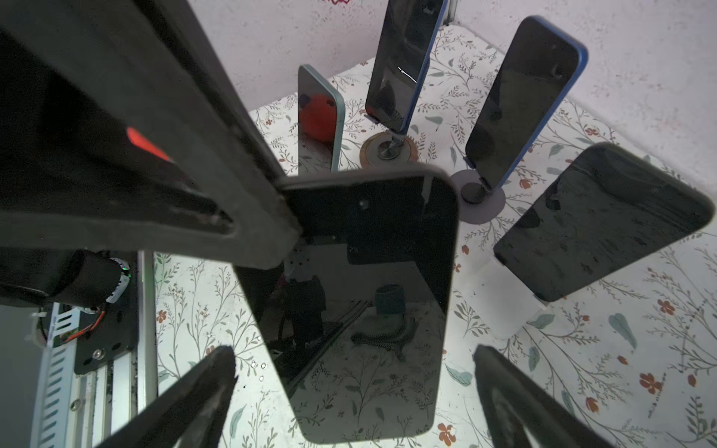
**How far sideways, vertically and forward or back is the dark phone at column 613, row 210 from the tool tip? Use centimetres. No need to be exact. Number only. Positive means right and down and forward.**
[18, -1, 9]

